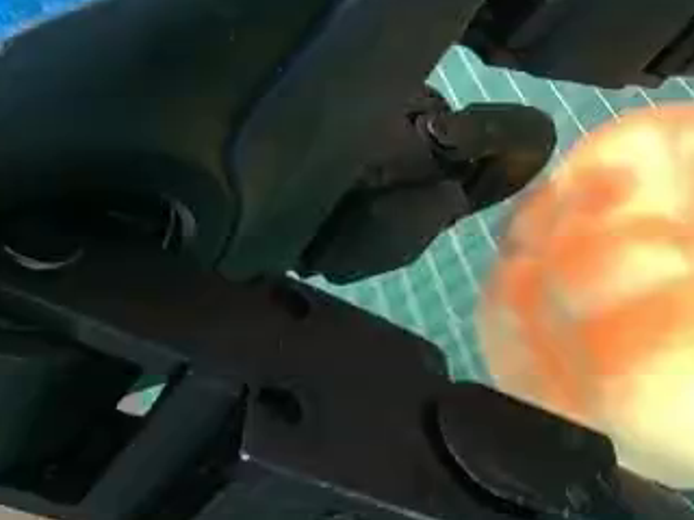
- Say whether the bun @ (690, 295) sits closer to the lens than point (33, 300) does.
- No
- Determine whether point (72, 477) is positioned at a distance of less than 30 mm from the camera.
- No
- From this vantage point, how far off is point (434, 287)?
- 245 mm
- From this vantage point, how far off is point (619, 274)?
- 143 mm
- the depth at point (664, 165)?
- 151 mm
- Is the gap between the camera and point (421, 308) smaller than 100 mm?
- No
